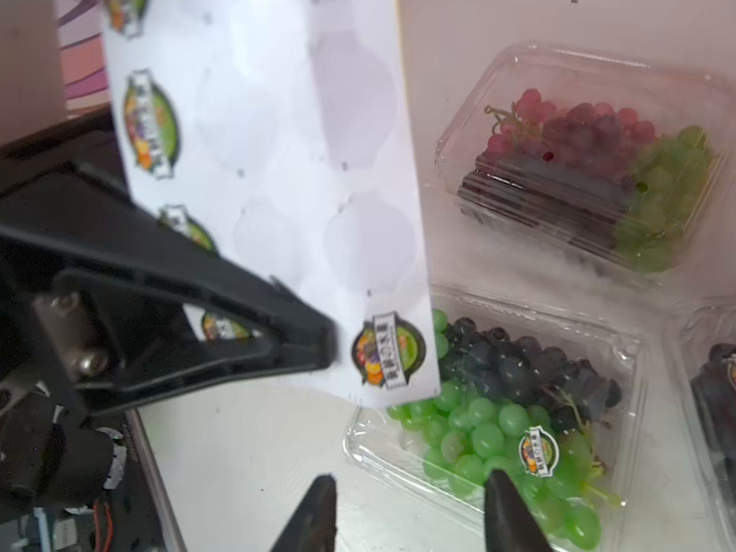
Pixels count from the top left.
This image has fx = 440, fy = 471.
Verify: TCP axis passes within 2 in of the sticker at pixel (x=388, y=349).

yes

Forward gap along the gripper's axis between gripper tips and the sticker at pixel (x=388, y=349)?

Roughly 0.027 m ahead of the tips.

